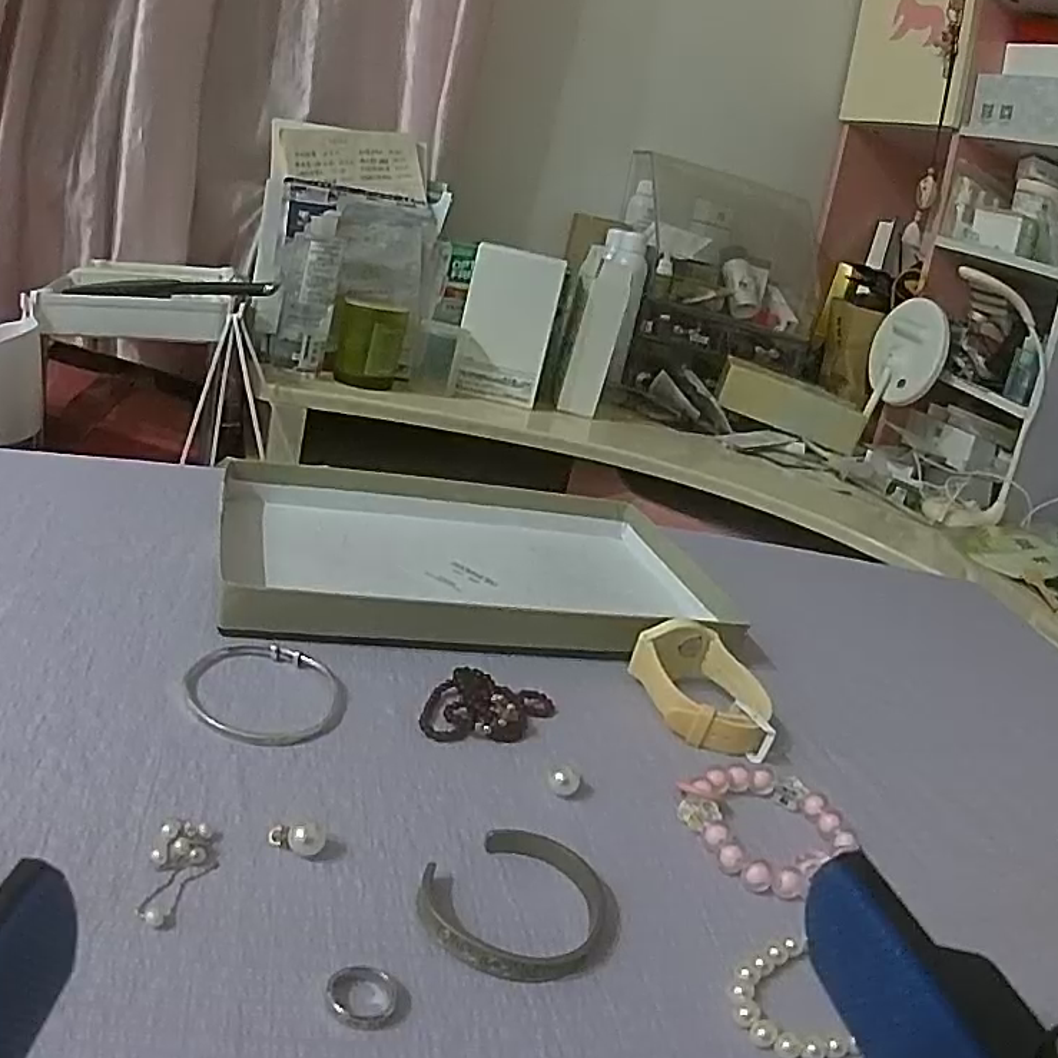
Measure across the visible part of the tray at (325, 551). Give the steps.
True span ≈ 30.6 cm
Opposite edges: (220, 546), (704, 576)
Span in the image = √((704 − 220)² + (576 − 546)²) = 485 px
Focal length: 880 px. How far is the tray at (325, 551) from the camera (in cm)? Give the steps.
Depth = focal length × true span ÷ span in the image = 880 × 30.6 ÷ 485 = 55.5 cm
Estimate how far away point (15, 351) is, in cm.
73.6
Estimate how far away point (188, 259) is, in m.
1.130
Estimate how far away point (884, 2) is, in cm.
108.1
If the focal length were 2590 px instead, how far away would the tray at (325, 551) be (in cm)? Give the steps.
Depth = focal length × true span ÷ span in the image = 2590 × 30.6 ÷ 485 = 163.4 cm
